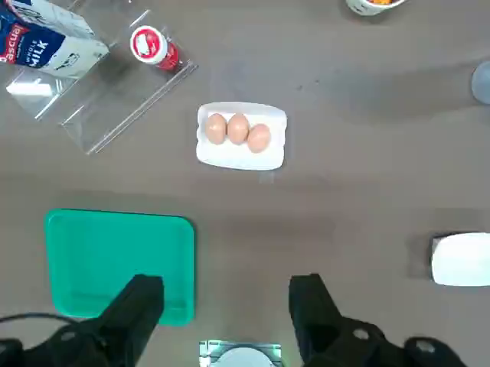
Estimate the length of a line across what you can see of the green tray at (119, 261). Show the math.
Real size ≈ 34.0 cm
Edge pixels: (47, 261), (195, 272)
Size in pixels = √((195 - 47)² + (272 - 261)²) = 148 px
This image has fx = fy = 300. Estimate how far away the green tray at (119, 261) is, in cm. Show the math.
Distance = focal length · real size / size in pixels = 300 · 34.0 / 148 = 68.9 cm
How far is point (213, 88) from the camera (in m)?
0.588
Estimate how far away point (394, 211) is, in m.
0.618
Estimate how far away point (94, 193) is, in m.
0.652
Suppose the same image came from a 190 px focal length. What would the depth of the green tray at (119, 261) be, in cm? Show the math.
Distance = focal length · real size / size in pixels = 190 · 34.0 / 148 = 43.6 cm
